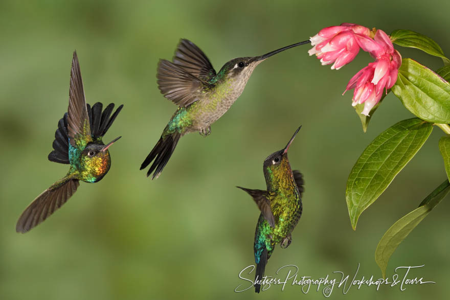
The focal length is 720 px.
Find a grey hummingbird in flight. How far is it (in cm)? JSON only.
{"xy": [198, 94], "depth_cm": 44.6}
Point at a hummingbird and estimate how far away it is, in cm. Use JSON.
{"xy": [74, 152], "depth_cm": 45.4}
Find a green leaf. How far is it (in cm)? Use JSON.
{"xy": [383, 163], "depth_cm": 46.0}
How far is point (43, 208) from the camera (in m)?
0.451
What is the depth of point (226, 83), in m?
0.433
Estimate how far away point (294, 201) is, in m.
0.459
